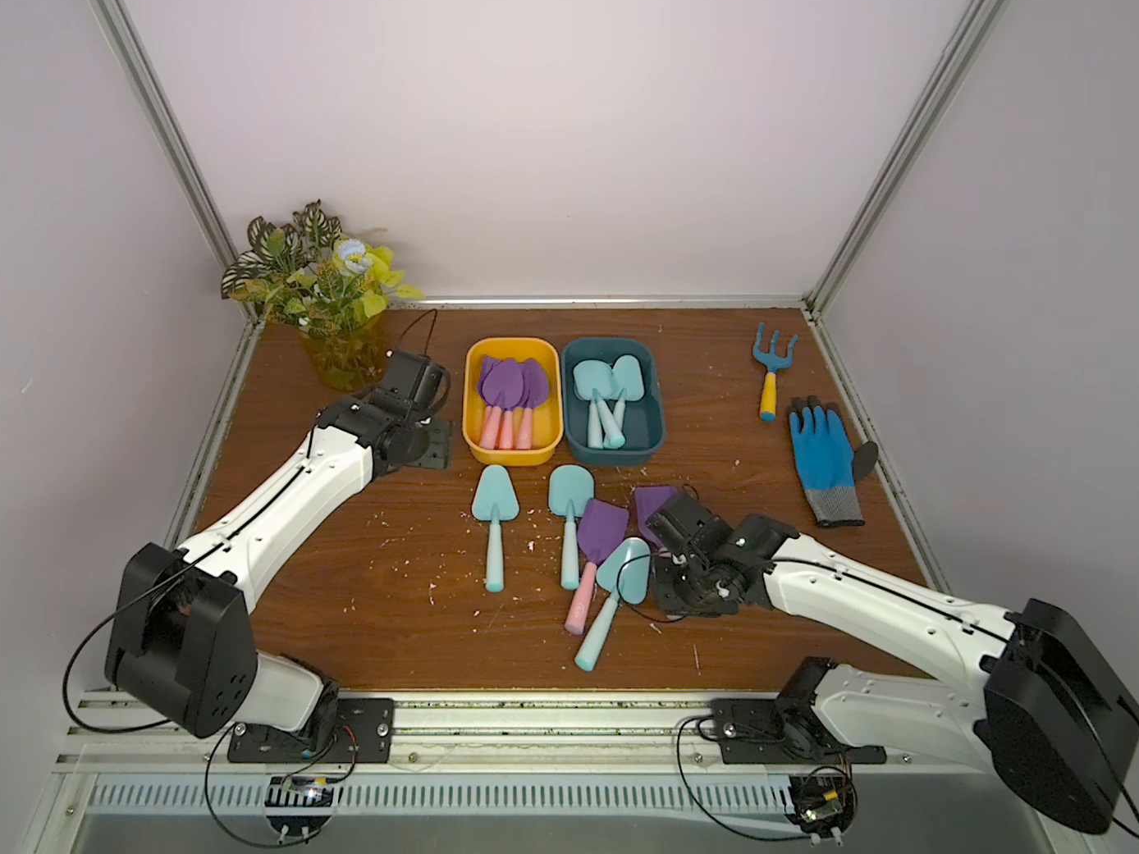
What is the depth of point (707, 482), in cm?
97.4
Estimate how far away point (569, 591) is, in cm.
84.7
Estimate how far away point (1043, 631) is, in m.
0.431
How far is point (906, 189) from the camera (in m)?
1.002
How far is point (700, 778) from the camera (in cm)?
71.8
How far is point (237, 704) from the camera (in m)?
0.463
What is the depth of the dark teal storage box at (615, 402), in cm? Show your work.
Endpoints: (615, 337), (615, 468)
Real size ≈ 23.9 cm
Size in pixels = 468 - 337 = 131 px
Focal length ≈ 590 px
Depth = focal length × real size / size in pixels = 590 × 23.9 / 131 = 107.6 cm
